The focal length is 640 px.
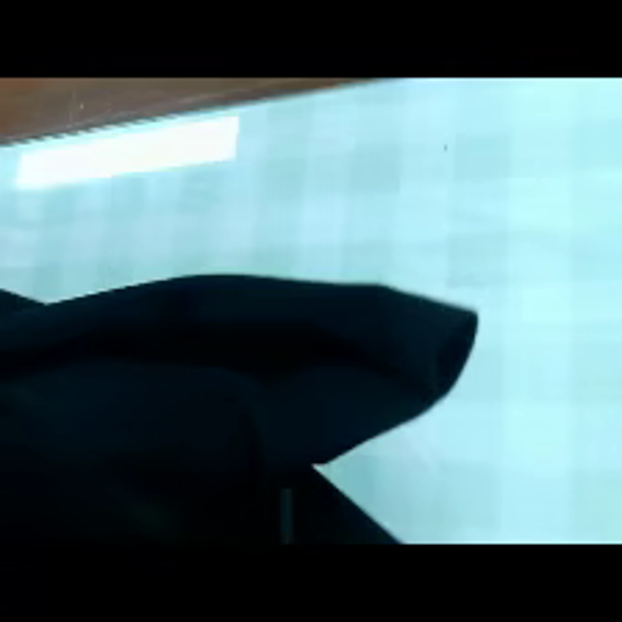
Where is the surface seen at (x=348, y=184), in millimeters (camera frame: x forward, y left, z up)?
(491, -61, 124)

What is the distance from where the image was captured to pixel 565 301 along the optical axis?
1.316 ft

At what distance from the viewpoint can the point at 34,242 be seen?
2.039 feet

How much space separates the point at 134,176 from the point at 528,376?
38.4 cm

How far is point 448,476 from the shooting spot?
1.323ft

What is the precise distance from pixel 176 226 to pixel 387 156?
18.8 cm

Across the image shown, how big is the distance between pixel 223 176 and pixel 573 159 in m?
0.27

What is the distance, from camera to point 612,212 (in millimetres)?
404

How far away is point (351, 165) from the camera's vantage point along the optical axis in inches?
19.40

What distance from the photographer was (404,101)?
19.08 inches

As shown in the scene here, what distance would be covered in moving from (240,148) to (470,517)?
34.5 cm

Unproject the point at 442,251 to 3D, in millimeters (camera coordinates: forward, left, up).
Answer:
(447, -121, 66)

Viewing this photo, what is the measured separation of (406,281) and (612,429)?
160 mm

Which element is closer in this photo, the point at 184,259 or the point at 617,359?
the point at 617,359

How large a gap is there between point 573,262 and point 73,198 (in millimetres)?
443

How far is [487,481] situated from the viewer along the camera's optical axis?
1.287ft

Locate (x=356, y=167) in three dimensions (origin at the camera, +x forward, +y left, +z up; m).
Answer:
(0.490, -0.067, 0.137)

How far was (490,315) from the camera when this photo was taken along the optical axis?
418 millimetres

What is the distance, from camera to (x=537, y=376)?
0.39 meters

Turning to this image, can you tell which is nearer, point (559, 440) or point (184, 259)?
point (559, 440)
